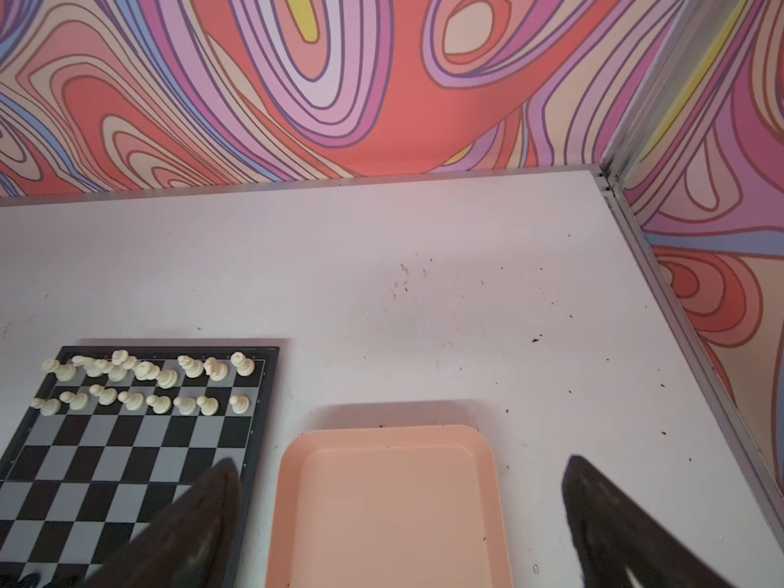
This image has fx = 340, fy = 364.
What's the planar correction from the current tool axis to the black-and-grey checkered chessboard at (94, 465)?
283 mm left; 203 mm down
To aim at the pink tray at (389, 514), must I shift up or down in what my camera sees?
down
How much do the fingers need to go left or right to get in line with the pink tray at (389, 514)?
5 mm left
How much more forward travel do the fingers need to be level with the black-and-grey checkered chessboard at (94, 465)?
156 mm
